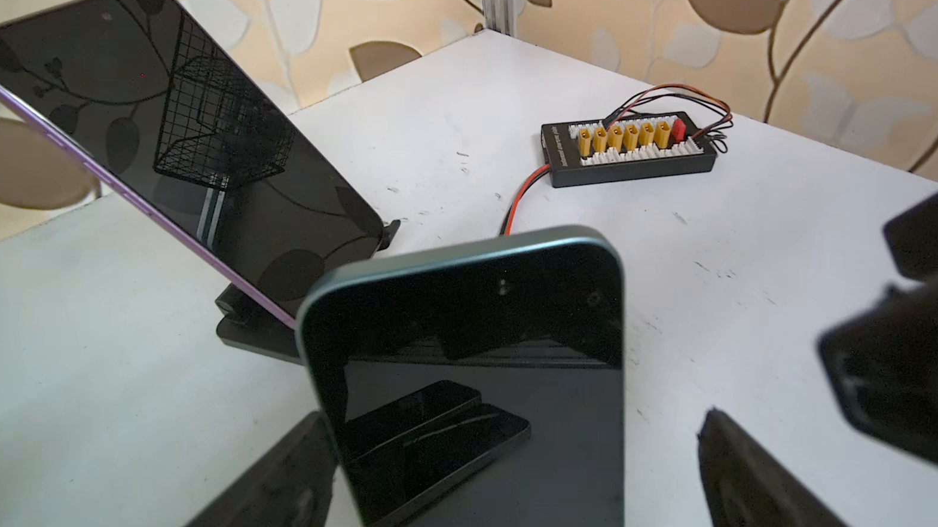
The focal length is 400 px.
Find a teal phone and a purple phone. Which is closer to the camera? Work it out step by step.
Teal phone: pixel (462, 347), depth ≈ 8.9 cm
Purple phone: pixel (107, 68), depth ≈ 15.0 cm
Compare the depths: 8.9 < 15.0
Answer: teal phone
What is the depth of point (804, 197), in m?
0.315
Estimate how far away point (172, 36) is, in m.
0.170
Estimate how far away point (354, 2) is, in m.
0.473
